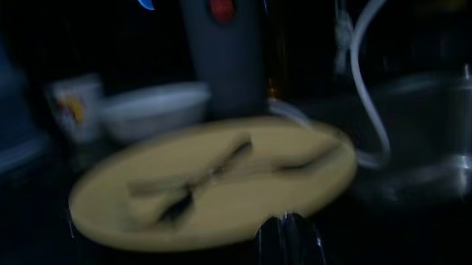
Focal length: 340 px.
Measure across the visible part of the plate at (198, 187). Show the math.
Actual size ≈ 19.1 cm
Edges: (71, 217), (354, 152)
Apparent size = √((354 - 71)² + (217 - 152)²) = 290 px
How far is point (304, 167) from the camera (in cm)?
25.5
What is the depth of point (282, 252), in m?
0.085
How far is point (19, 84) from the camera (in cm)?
45.0
